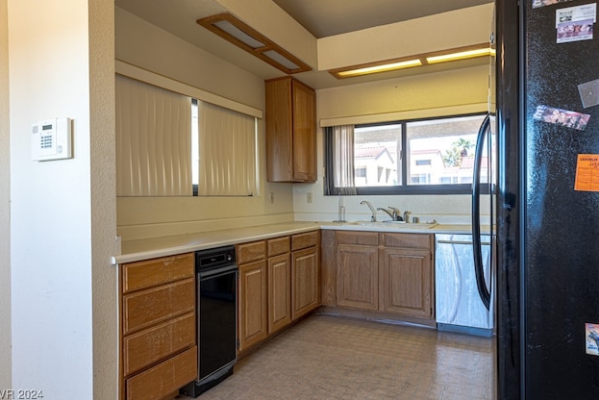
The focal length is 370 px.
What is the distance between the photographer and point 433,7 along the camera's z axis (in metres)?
2.95

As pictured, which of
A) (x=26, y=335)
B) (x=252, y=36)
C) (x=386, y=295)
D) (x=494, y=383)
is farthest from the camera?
(x=386, y=295)

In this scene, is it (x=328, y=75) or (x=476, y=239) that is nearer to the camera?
(x=476, y=239)

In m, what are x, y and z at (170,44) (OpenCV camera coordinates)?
(-0.93, -1.12, 2.67)

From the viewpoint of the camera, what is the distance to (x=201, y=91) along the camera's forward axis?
2918 millimetres

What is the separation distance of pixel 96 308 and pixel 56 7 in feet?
4.34

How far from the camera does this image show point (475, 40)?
2864 mm

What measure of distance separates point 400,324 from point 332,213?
1.33 metres

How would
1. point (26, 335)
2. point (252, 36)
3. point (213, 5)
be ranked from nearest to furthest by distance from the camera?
point (26, 335) < point (213, 5) < point (252, 36)

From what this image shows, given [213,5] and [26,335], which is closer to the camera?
[26,335]

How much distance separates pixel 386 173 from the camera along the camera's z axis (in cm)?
386

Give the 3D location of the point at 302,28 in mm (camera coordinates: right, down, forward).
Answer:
(24, -1454, 3162)

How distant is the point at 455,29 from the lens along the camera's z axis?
9.55 feet

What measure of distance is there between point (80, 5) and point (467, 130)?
317 cm

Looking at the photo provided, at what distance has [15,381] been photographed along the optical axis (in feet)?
5.91

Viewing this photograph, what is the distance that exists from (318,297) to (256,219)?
0.95m

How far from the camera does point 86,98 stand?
1.55 m

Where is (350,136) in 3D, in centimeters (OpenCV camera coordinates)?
(54, -68, 397)

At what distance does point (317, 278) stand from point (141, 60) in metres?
2.28

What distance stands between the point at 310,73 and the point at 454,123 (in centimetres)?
145

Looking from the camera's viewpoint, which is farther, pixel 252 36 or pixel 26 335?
pixel 252 36

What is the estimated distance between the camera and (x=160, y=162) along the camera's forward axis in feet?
8.49

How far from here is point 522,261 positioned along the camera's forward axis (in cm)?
104
